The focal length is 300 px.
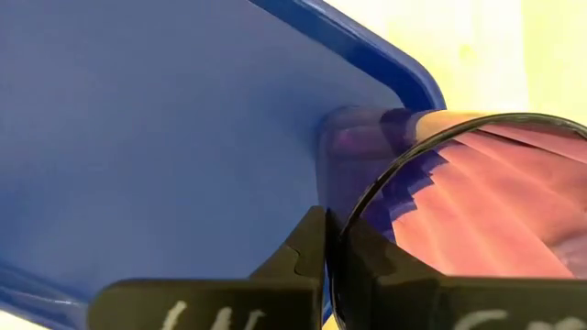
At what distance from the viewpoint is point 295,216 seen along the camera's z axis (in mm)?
262

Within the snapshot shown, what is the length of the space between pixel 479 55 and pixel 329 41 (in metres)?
0.11

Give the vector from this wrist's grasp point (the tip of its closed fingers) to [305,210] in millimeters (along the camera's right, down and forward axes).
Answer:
(-1, 20, 151)

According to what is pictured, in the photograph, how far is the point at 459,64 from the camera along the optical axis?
220mm

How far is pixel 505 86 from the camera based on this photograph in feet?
0.73

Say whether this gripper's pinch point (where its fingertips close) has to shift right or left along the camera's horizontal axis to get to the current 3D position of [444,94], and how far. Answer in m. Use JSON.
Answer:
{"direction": "right", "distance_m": 0.104}

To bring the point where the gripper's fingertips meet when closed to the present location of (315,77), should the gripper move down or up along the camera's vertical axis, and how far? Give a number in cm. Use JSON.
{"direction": "up", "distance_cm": 8.6}

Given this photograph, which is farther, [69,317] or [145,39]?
[69,317]

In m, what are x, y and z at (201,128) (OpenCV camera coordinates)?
(-0.076, -0.030, 0.241)

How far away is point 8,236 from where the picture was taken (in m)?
0.27

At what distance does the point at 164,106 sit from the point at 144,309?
22.6cm

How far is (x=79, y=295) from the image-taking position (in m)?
0.29

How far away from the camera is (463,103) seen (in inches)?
8.99

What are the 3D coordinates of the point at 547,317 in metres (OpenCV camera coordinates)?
(0.030, 0.018, 0.035)

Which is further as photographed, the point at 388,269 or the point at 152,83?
the point at 152,83

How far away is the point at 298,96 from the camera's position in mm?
231

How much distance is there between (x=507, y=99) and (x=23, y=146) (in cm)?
39.4

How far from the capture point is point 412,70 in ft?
0.67

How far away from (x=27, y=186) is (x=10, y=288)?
0.367 ft

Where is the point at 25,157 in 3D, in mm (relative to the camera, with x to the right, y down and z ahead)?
(-230, -8, 250)

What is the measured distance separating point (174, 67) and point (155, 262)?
0.588 ft

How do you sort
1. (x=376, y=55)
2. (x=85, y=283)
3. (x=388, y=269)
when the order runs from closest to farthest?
1. (x=388, y=269)
2. (x=376, y=55)
3. (x=85, y=283)

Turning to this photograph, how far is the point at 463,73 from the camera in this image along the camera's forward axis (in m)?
0.22

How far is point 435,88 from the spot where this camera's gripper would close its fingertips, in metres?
0.15

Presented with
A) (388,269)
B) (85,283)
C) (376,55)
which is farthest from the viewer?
(85,283)

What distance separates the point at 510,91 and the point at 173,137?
0.878ft
